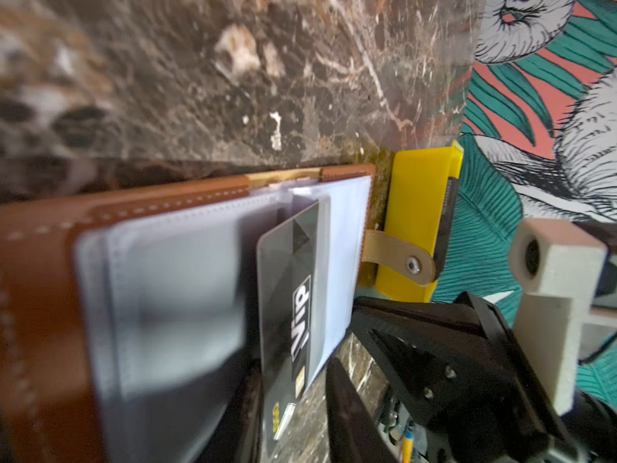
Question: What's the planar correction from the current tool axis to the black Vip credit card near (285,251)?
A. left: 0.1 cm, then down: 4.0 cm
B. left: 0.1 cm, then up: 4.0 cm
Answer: B

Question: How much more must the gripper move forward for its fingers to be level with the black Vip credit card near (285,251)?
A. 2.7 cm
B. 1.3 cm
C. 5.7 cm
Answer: B

